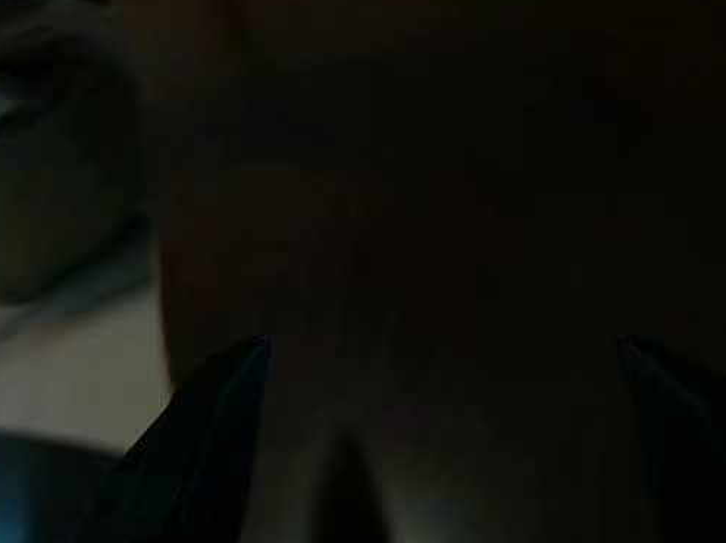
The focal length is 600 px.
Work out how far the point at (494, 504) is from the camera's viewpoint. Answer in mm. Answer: roughly 103 millimeters
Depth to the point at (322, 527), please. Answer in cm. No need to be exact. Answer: roughly 11 centimeters
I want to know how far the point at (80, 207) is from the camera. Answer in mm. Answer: roughly 963 millimeters
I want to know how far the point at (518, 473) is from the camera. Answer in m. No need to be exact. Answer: roughly 0.10 meters
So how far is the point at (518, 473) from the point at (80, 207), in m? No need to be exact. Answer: roughly 0.99 meters
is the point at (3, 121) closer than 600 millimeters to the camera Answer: no
